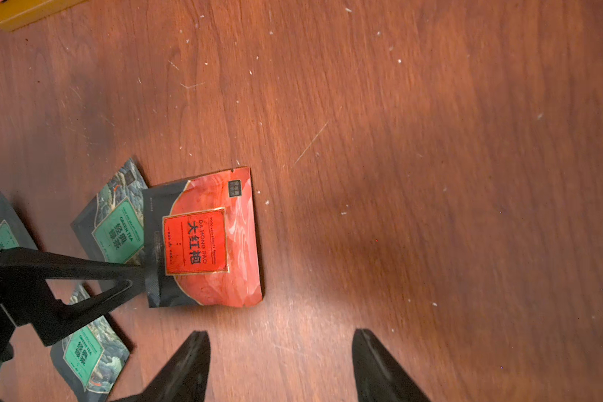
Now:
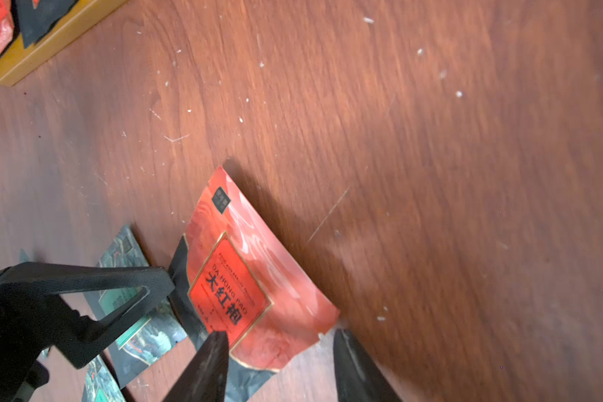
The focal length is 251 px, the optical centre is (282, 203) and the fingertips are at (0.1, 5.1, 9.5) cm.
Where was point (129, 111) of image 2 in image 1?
[147, 61]
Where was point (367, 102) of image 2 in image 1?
[344, 64]
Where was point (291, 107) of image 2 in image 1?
[291, 64]
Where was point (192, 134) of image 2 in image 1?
[206, 82]
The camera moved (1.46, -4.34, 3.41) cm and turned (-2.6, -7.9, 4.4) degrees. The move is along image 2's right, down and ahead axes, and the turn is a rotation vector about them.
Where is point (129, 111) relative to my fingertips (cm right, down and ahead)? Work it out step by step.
Same point in image 1: (147, 61)
Lens distortion: small
Without the rotation = (147, 61) rotated by (2.6, 7.9, -4.4) degrees = (176, 65)
Disparity in x = 176 − 129 = 47 px
Pixels from centre = 176 − 282 = -106 px
Depth = (focal length × move right − pixels from centre × move ahead) ÷ disparity = (251 × 1.46 − (-106) × 3.41) ÷ 47 = (366.46 − (-361.46)) ÷ 47 = 727.92 ÷ 47 = 15.5 cm
Right of the camera ≈ -9.4 cm
Down from the camera ≈ -5.3 cm
From the fingertips = (right, down, depth) − fingertips = (-9.4, -5.3, 15.5) − (0.1, 5.1, 9.5) = (-9.5, -10.4, 6.0) cm
Between the fingers? no
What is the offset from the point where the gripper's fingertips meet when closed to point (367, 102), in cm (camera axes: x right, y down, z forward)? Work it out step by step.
Same point in image 1: (344, 64)
Lens distortion: small, but non-square pixels can throw off triangulation
Depth by eye ≈ 8.8 cm
Right of the camera ≈ 3.0 cm
Down from the camera ≈ -3.3 cm
From the fingertips = (right, down, depth) − fingertips = (3.0, -3.3, 8.8) − (0.1, 5.1, 9.5) = (2.9, -8.4, -0.7) cm
Between the fingers? no
